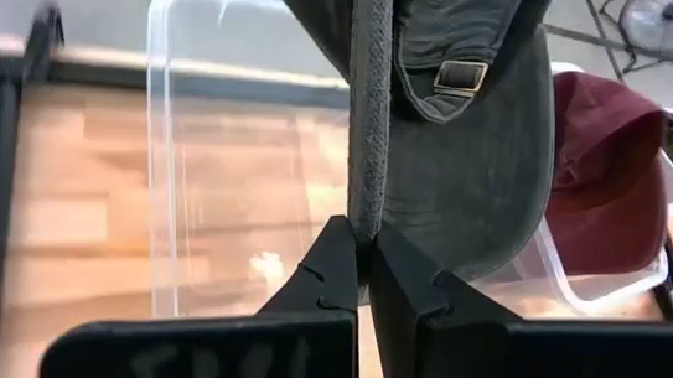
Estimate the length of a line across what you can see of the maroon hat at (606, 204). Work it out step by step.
Physical span ≈ 20.2 cm
Endpoints: (606, 79), (606, 273)
Span in the image = 273 - 79 = 194 px
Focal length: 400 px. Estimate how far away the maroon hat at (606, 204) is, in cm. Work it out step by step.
Depth = focal length * physical span / span in the image = 400 * 20.2 / 194 = 41.6 cm
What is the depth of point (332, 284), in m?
0.068
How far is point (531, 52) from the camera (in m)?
0.197
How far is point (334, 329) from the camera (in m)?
0.036
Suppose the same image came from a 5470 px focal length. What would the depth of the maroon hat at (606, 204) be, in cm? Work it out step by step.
Depth = focal length * physical span / span in the image = 5470 * 20.2 / 194 = 569.6 cm
